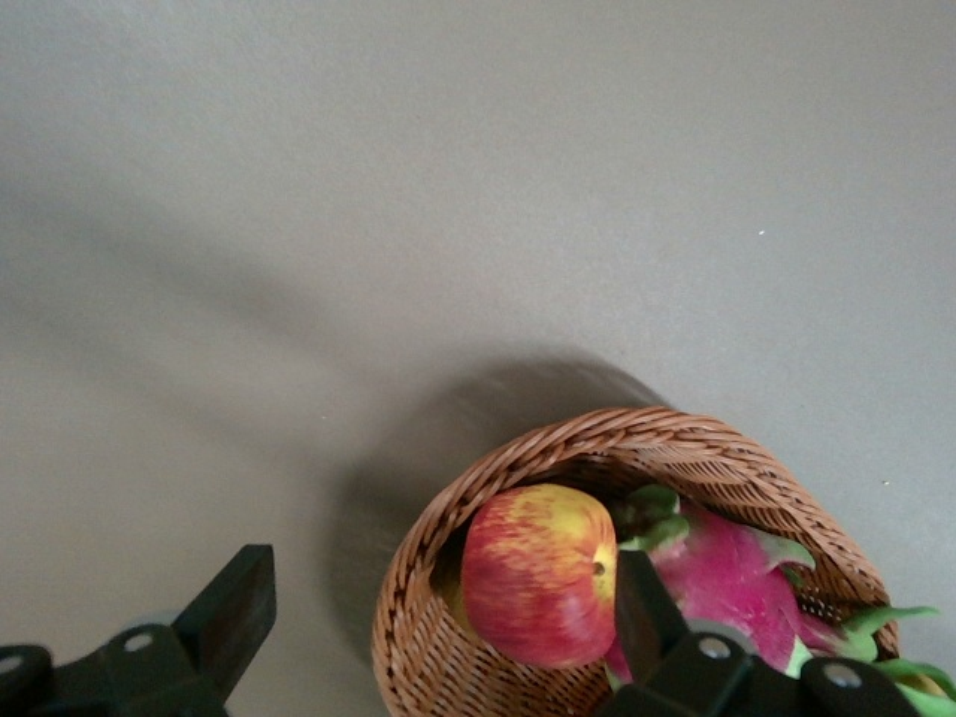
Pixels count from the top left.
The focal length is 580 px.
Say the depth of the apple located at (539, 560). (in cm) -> Roughly 22.0 cm from the viewpoint.
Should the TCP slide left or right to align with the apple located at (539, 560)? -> From what I can see, right.
